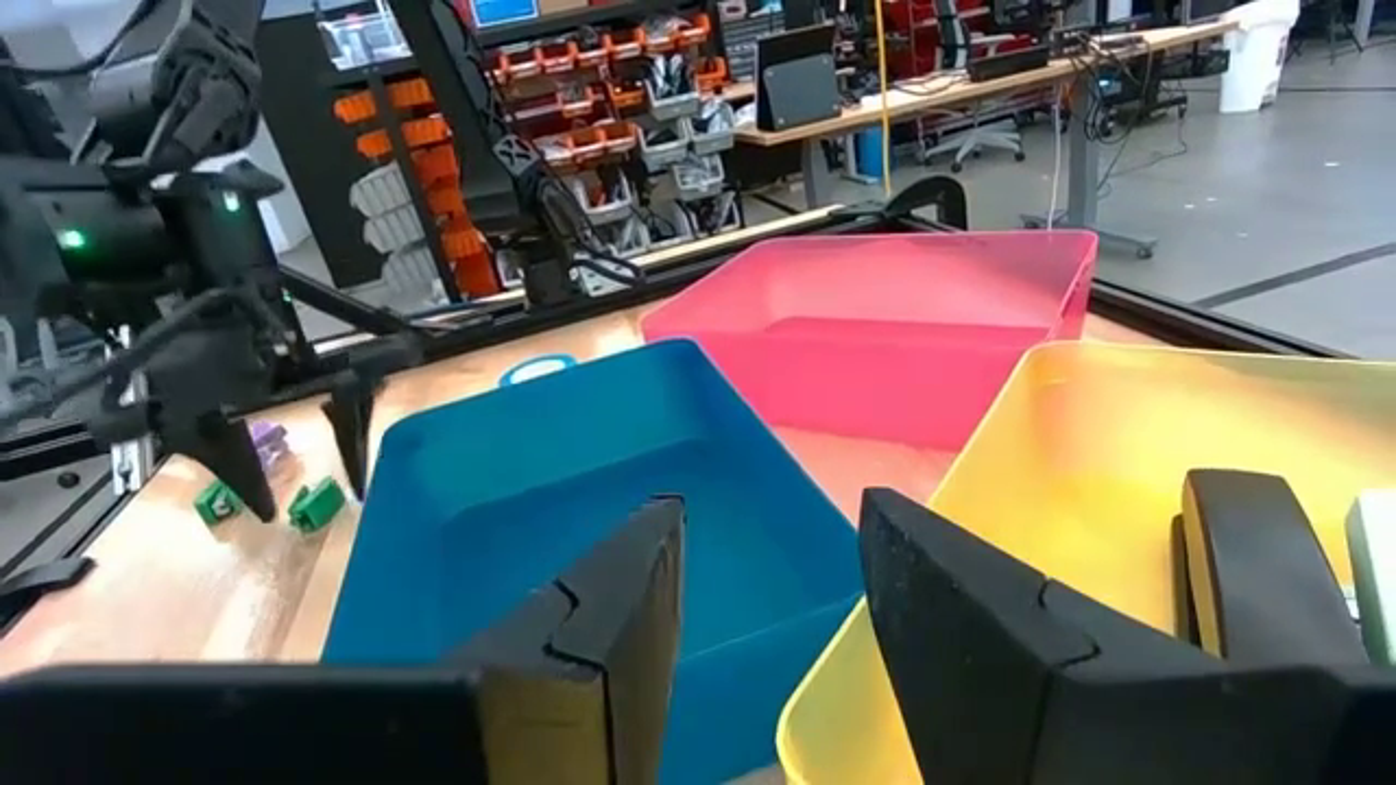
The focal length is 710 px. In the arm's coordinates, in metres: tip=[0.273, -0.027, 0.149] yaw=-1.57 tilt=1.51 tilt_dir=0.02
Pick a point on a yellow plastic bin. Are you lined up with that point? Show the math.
Yellow plastic bin: pixel (1113, 415)
Going straight down, the gripper lands: below the image
Gap right in the image ≈ 0.157 m
Gap up in the image ≈ 0.201 m
Image right, in the arm's axes = (cos(yaw), sin(yaw)) = (cos(-1.57), sin(-1.57)) = (0.001, -1.000)
Image up, in the arm's axes = (-sin(yaw), cos(yaw)) = (1.000, 0.001)
Move = gap right · image right + gap up · image up = 0.157 · (0.001, -1.000) + 0.201 · (1.000, 0.001) = (0.201, -0.157) m
Target = tip + move = (0.273, -0.027) + (0.201, -0.157) = (0.474, -0.184) m
Length of the move = √(0.201² + (-0.157)²) = 0.255 m
Lined up (within 0.02 m)? 0.255 ≥ 0.02, so no
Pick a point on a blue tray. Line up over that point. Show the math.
Blue tray: pixel (515, 469)
Going straight down, the gripper lands: below the image
Gap right in the image ≈ -0.156 m
Gap up in the image ≈ 0.284 m
Image right, in the arm's axes = (cos(yaw), sin(yaw)) = (cos(-1.57), sin(-1.57)) = (0.001, -1.000)
Image up, in the arm's axes = (-sin(yaw), cos(yaw)) = (1.000, 0.001)
Move = gap right · image right + gap up · image up = -0.156 · (0.001, -1.000) + 0.284 · (1.000, 0.001) = (0.284, 0.156) m
Target = tip + move = (0.273, -0.027) + (0.284, 0.156) = (0.557, 0.129) m
Length of the move = √(0.284² + 0.156²) = 0.324 m
Already lined up (within 0.02 m)? 0.324 ≥ 0.02, so no
